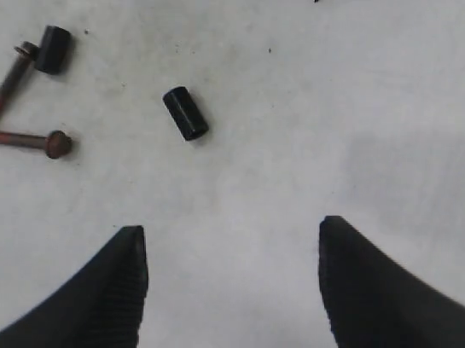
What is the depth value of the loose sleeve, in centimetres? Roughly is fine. From the lens, the loose sleeve is about 25 cm away.
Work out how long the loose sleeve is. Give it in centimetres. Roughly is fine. The length of the loose sleeve is about 3 cm.
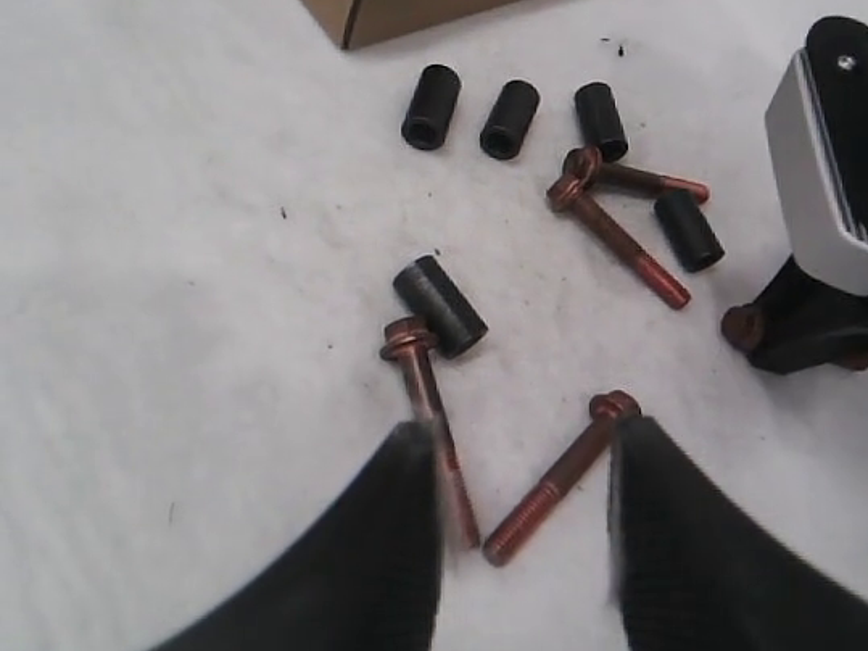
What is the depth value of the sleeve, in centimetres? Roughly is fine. From the lens, the sleeve is about 27 cm away.
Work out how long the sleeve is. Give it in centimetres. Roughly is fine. The length of the sleeve is about 4 cm.
